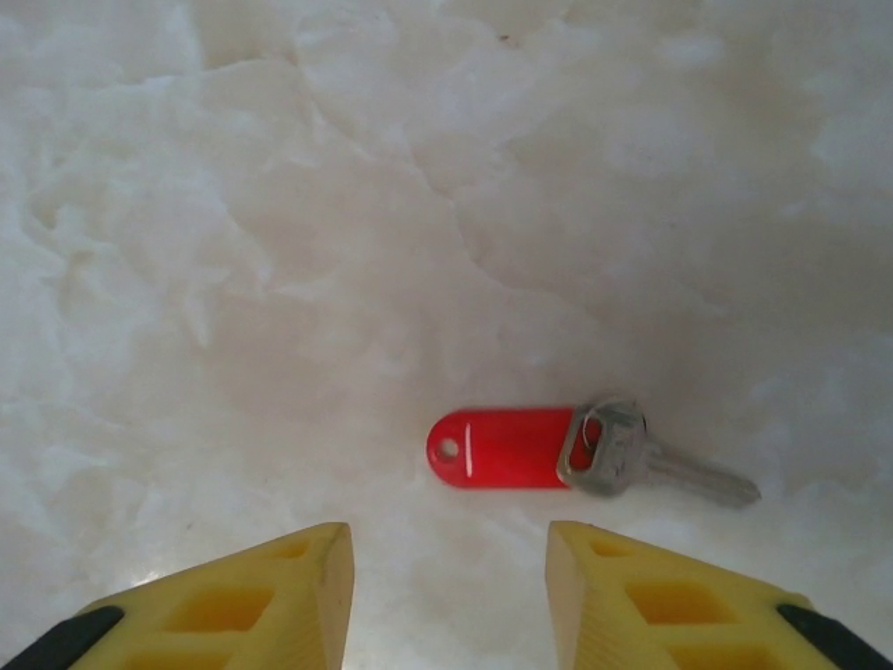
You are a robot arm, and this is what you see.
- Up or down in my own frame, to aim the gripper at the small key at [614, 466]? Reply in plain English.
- Go down.
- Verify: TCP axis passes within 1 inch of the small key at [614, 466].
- no
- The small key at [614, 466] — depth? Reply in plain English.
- Maybe 5.9 inches.
